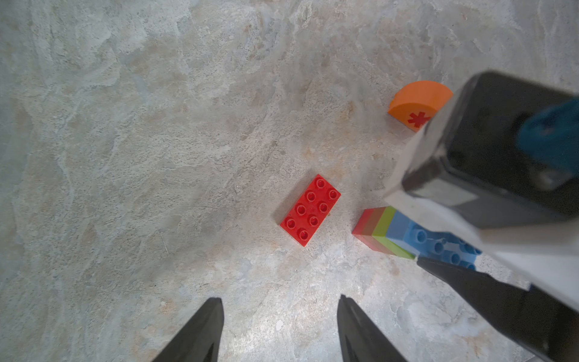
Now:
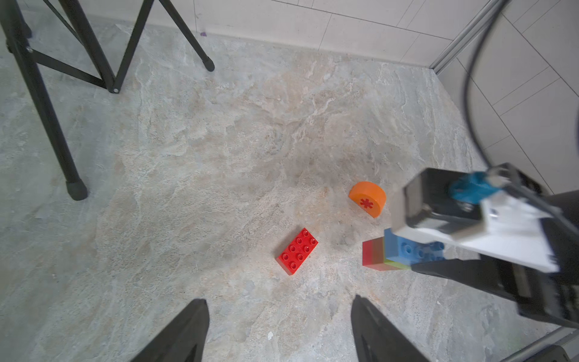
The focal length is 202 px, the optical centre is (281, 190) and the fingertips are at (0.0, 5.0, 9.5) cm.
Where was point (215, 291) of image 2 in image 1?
[197, 279]
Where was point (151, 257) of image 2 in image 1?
[101, 245]
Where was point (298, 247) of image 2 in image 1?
[309, 207]
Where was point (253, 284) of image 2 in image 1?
[250, 263]
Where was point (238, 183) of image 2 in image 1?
[210, 116]
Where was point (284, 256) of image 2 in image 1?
[289, 222]
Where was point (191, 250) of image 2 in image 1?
[154, 228]
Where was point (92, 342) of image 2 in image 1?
[50, 358]
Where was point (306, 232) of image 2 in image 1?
[321, 181]
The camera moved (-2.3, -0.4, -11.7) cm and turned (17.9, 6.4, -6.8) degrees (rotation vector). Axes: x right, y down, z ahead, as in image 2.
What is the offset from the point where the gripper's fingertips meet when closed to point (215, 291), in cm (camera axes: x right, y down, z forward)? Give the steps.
Same point in image 1: (197, 279)
Lens distortion: small
With the camera's turn undone = (197, 279) rotated by (-17.9, -6.4, 6.8) degrees = (128, 363)
Parallax in x = 128 − 215 = -87 px
Pixels from centre = 128 − 281 = -153 px
Depth = (focal length × move right − pixels from centre × move ahead) ÷ parallax = (202 × (-2.3) − (-153) × (-11.7)) ÷ (-87) = (-464.6 − 1790.1) ÷ (-87) = -2254.7 ÷ (-87) = 25.9 cm
Right of the camera ≈ -8.6 cm
Down from the camera ≈ 12.2 cm
Offset = (right, down, depth) − fingertips = (-8.6, 12.2, 25.9) − (0.0, 5.0, 9.5) = (-8.6, 7.2, 16.4) cm
Would the fingertips close on that exact spot? no
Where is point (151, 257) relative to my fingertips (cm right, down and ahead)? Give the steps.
Same point in image 1: (101, 245)
Lens distortion: small
With the camera's turn undone = (101, 245) rotated by (-17.9, -6.4, 6.8) degrees = (13, 303)
Parallax in x = 13 − 151 = -138 px
Pixels from centre = 13 − 281 = -268 px
Depth = (focal length × move right − pixels from centre × move ahead) ÷ parallax = (202 × (-2.3) − (-268) × (-11.7)) ÷ (-138) = (-464.6 − 3135.6) ÷ (-138) = -3600.2 ÷ (-138) = 26.1 cm
Right of the camera ≈ -16.8 cm
Down from the camera ≈ 8.1 cm
Offset = (right, down, depth) − fingertips = (-16.8, 8.1, 26.1) − (0.0, 5.0, 9.5) = (-16.8, 3.1, 16.6) cm
Would the fingertips close on that exact spot? no
